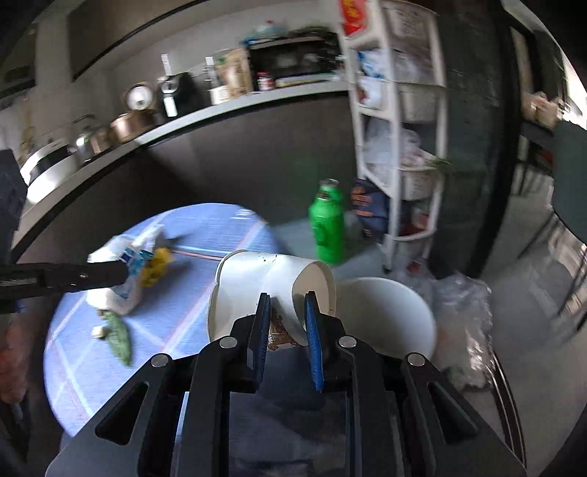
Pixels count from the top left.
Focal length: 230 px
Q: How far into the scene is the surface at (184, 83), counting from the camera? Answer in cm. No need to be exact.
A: 97cm.
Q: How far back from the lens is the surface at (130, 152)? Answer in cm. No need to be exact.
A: 91cm.
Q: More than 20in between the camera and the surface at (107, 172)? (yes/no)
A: Yes.
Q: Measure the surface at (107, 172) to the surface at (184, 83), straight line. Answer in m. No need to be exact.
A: 0.70m.
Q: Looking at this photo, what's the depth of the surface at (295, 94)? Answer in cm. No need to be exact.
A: 90cm.
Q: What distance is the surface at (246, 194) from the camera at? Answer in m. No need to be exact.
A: 1.21m.
